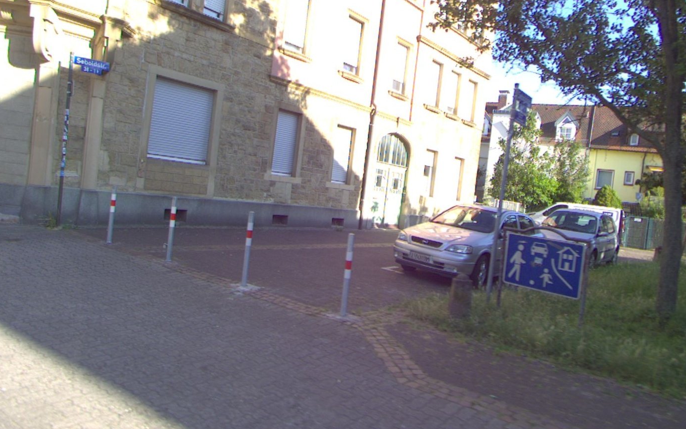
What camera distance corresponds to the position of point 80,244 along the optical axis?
8844 mm

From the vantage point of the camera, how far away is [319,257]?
1027cm

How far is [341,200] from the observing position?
1604 cm

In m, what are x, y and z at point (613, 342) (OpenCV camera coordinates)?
(3.49, 1.58, 6.20)

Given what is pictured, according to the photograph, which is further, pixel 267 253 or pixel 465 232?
pixel 267 253

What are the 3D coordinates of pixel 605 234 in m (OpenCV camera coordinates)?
(7.35, 0.53, 13.41)

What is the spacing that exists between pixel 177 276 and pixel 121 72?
18.0 ft

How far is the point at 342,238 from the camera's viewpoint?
14.2 metres

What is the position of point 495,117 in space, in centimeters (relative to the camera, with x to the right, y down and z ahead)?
(1063, -650, 3359)

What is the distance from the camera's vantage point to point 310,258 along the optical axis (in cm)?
1020

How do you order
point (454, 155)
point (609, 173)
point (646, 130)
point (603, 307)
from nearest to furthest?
1. point (646, 130)
2. point (603, 307)
3. point (454, 155)
4. point (609, 173)

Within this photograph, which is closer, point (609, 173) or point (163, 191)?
point (163, 191)

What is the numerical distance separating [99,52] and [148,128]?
5.99ft

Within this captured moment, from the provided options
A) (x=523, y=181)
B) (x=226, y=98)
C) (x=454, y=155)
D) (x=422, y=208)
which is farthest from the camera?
(x=523, y=181)

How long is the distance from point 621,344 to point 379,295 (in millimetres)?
3351

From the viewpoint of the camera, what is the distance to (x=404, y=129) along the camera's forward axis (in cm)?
1809

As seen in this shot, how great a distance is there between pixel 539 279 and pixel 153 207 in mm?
8714

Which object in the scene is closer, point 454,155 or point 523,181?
point 454,155

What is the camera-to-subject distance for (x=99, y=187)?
1063 cm

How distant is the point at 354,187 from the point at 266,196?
3.67 meters

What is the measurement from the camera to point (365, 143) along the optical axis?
1660cm

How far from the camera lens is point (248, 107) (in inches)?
514

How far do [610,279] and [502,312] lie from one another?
5.94m
